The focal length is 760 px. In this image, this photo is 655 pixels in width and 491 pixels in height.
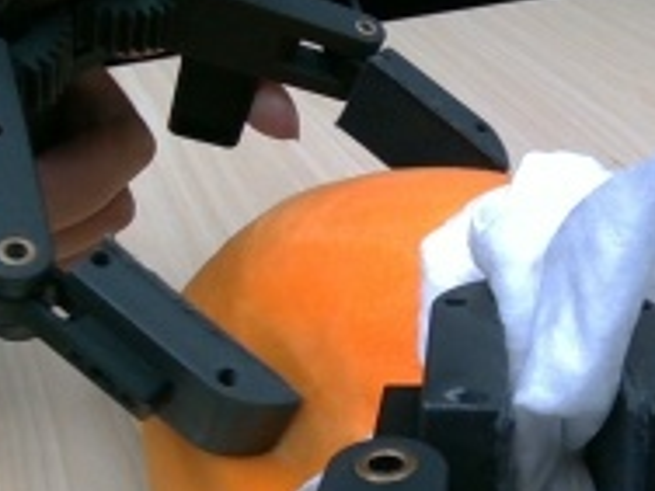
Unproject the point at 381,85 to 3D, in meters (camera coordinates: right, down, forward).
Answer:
(0.013, -0.038, 0.183)

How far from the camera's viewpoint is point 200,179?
1.274 ft

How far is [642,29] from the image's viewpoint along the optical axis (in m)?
0.53

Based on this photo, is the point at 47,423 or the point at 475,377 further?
the point at 47,423

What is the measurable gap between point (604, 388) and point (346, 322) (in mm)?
53

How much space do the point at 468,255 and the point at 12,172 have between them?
3.12 inches

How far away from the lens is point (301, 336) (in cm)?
12.6

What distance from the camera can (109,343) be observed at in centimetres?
12.7

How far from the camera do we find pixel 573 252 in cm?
8.3

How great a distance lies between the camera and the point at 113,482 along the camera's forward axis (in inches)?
9.64

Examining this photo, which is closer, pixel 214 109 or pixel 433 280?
pixel 433 280

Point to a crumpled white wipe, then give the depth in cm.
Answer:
(614, 304), 7.8 cm

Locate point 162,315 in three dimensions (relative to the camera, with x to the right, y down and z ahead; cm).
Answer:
(-2.6, 1.1, 12.6)

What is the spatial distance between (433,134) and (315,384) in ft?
0.28

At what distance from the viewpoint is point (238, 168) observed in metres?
0.40

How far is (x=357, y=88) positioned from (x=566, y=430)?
0.12 metres

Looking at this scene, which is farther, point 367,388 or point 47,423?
point 47,423

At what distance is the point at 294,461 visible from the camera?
115 mm
